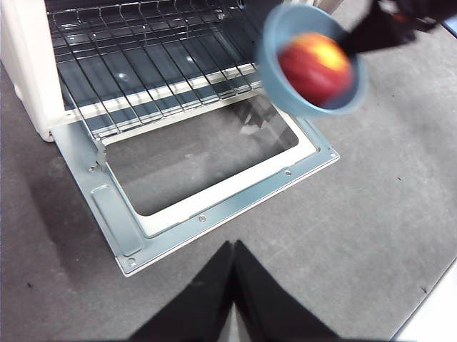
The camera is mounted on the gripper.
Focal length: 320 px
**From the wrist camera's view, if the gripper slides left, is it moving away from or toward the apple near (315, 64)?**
away from

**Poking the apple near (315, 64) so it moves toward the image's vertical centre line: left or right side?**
right

